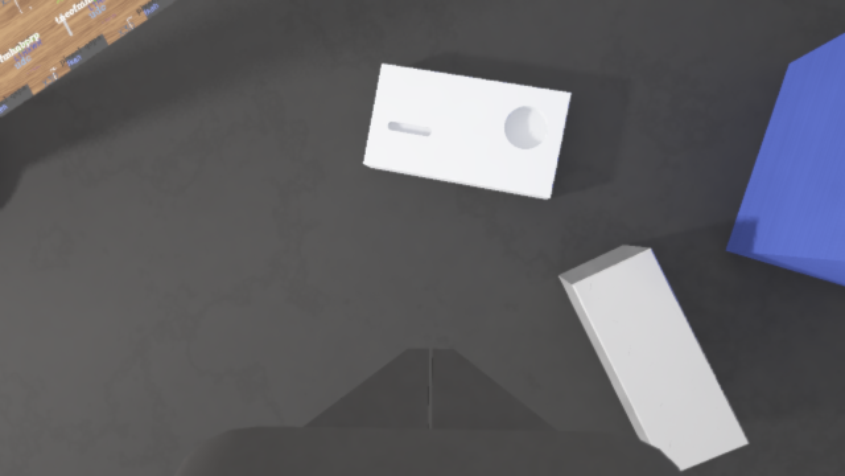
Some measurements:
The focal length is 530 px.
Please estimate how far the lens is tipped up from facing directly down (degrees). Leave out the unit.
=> 7
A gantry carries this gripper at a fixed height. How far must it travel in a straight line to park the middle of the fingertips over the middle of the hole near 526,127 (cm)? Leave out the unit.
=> 10
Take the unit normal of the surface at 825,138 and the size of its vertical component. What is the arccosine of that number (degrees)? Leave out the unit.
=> 90
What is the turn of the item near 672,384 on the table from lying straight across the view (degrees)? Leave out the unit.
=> 64
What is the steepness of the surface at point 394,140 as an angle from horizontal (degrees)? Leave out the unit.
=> 0
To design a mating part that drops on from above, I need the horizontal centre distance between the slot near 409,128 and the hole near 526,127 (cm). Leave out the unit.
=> 7
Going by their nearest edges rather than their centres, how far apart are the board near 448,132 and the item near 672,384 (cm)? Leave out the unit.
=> 4
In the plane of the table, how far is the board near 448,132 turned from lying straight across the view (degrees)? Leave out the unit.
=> 11
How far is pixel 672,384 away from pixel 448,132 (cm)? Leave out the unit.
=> 18
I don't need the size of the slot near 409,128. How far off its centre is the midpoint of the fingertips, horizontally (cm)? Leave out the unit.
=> 10
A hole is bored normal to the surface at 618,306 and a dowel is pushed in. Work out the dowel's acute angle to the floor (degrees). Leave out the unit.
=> 90
